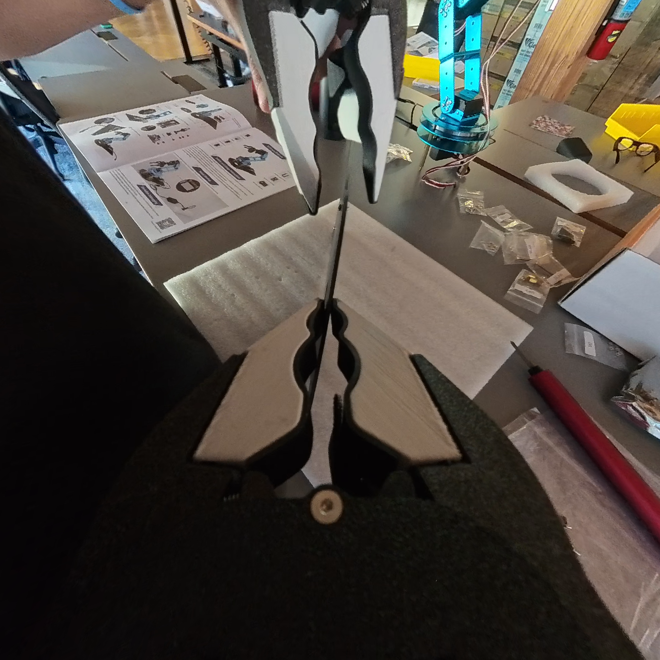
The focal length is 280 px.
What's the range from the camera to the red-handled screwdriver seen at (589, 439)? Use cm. Looks like 23.3 cm.
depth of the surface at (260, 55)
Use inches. 5.9 in or so.
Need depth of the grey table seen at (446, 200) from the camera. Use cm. I'd say 44.4 cm.
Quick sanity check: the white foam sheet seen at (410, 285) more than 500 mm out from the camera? no
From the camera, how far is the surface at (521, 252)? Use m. I'd say 0.372 m.
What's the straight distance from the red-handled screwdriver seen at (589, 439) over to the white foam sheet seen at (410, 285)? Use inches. Around 8.4 in.
